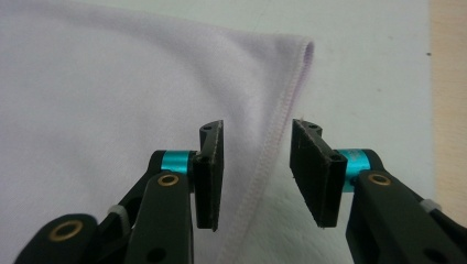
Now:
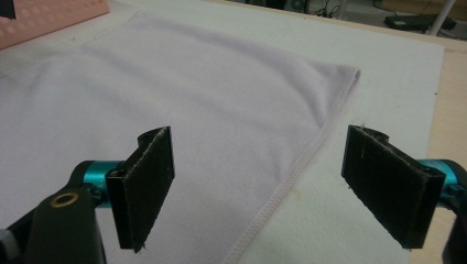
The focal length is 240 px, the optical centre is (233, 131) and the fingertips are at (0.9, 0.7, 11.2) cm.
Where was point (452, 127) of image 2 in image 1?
[455, 101]
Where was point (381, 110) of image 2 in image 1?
[354, 103]
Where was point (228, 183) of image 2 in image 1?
out of view
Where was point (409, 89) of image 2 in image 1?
[389, 55]
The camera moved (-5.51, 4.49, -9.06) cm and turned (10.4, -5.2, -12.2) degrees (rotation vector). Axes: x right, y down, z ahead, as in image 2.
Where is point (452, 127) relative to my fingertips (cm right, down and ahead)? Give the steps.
Same point in image 1: (455, 101)
Lens distortion: small
Corrected for the turn = (455, 101) rotated by (-10.4, 5.2, 12.2) degrees = (499, 199)
Shift in y = 199 - 127 = 72 px
Pixels from centre = 199 - 131 = 68 px
Depth = (focal length * move down - pixels from centre * move ahead) / shift = (240 * 4.49 - 68 * (-9.06)) / 72 = (1077.6 - (-616.08)) / 72 = 1693.68 / 72 = 23.5 cm
Right of the camera ~ 21.6 cm
Down from the camera ~ -0.5 cm
Offset = (right, down, depth) - fingertips = (21.6, -0.5, 23.5) - (0.9, 0.7, 11.2) = (20.7, -1.2, 12.3) cm
Would closing now pinch that exact spot? no
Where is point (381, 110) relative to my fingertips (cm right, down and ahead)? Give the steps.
Same point in image 1: (354, 103)
Lens distortion: small
Corrected for the turn = (354, 103) rotated by (-10.4, 5.2, 12.2) degrees = (382, 176)
Shift in y = 176 - 110 = 66 px
Pixels from centre = 176 - 131 = 45 px
Depth = (focal length * move down - pixels from centre * move ahead) / shift = (240 * 4.49 - 45 * (-9.06)) / 66 = (1077.6 - (-407.7)) / 66 = 1485.3 / 66 = 22.5 cm
Right of the camera ~ 14.0 cm
Down from the camera ~ -2.0 cm
Offset = (right, down, depth) - fingertips = (14.0, -2.0, 22.5) - (0.9, 0.7, 11.2) = (13.1, -2.7, 11.3) cm
Would closing now pinch that exact spot? no
